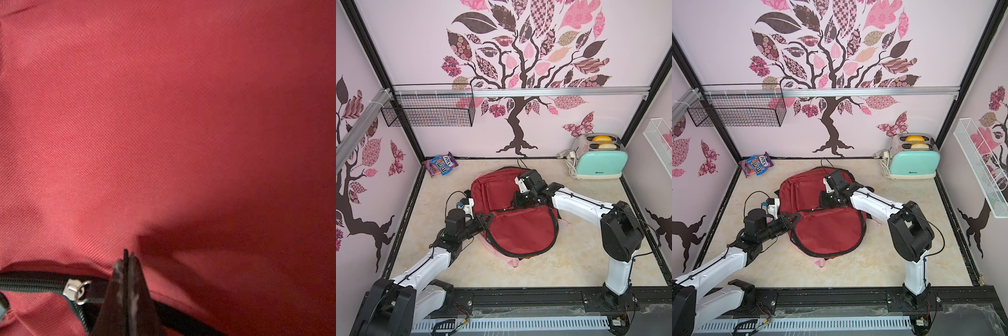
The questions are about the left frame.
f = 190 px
> Estimate how far from the lens the silver zipper slider located at (73, 288) is.
Around 0.100 metres
> What distance separates point (274, 83) from the camera?
Around 0.100 metres
> How far apart are point (289, 82) and the silver zipper slider located at (73, 288) in real space, point to point?
Around 0.148 metres
> Estimate depth: point (289, 65).
Around 0.100 metres
> What distance is there between point (59, 185) and point (289, 65)?
Around 0.128 metres
> how far point (98, 255) from point (20, 13)
Around 0.142 metres
> Need depth of point (98, 255) from the camera.
Around 0.101 metres
> Estimate depth: point (172, 145).
Around 0.101 metres
